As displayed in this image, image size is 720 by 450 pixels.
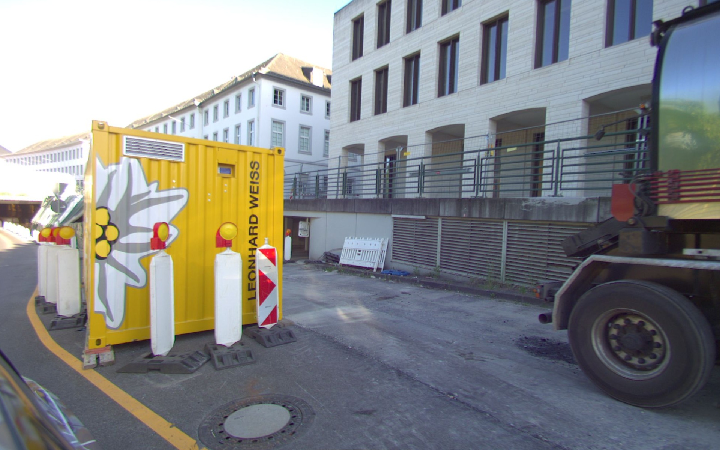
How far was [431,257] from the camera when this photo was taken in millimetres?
10778

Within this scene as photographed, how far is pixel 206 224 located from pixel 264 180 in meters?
1.02

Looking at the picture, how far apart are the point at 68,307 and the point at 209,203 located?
418 centimetres

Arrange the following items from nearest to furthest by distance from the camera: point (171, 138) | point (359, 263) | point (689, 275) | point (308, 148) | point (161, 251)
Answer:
point (689, 275) → point (161, 251) → point (171, 138) → point (359, 263) → point (308, 148)

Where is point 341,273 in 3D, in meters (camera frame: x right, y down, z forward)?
(-0.44, 1.68, 12.98)

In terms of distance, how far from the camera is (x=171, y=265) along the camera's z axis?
4.12 metres

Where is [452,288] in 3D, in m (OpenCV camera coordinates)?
(2.43, 1.55, 9.27)

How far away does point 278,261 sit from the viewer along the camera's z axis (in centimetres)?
506

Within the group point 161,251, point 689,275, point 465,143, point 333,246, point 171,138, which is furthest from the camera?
point 465,143

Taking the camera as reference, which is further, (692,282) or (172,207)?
(172,207)

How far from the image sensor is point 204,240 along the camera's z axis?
5.02 meters

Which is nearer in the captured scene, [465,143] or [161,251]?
[161,251]

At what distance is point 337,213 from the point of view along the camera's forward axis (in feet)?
48.0

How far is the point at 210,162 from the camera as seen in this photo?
507 centimetres

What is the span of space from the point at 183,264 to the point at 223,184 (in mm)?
1192

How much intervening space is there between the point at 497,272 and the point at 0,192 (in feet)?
272

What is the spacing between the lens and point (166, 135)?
472cm

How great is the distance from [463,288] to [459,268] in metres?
1.01

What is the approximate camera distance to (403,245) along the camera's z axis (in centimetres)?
1173

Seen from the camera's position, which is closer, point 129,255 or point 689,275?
point 689,275

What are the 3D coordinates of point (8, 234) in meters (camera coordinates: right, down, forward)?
(-54.41, 1.69, 58.89)

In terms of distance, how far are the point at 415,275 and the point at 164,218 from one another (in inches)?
310

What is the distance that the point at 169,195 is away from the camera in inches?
186
